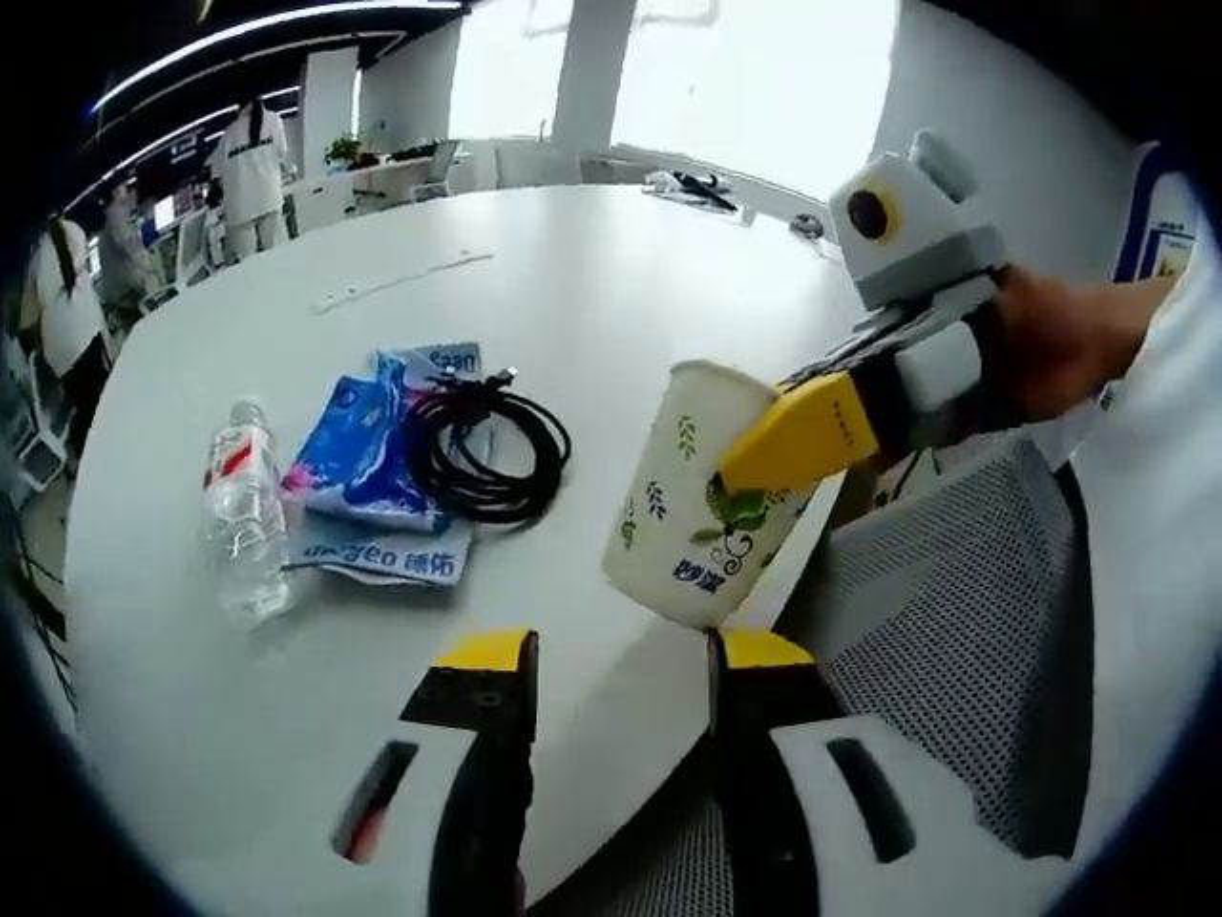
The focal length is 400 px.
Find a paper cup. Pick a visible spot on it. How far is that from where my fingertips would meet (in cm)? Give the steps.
Where the fingertips would meet: at (616, 610), depth: about 12.4 cm
Paper cup: at (690, 549), depth: about 12.2 cm
Ahead = object depth - fingertip depth = 12.2 - 12.4 = -0.2 cm
Right of the fingertips: about 2.3 cm
Down from the fingertips: about -2.1 cm
Distance = sqrt(ahead^2 + right^2 + down^2) = sqrt((-0.2)^2 + 2.3^2 + (-2.1)^2) = 3.1 cm
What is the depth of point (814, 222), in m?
1.32
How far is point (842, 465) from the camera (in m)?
0.11
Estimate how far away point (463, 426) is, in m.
0.25
